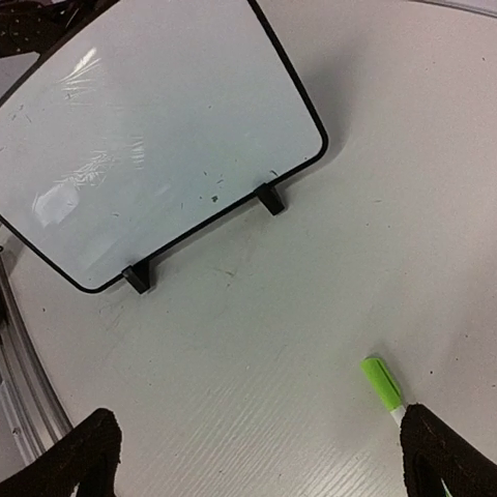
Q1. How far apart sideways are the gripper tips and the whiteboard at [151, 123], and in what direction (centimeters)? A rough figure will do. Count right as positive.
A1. -9

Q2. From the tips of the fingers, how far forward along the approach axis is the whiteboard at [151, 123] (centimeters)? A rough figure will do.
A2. 21

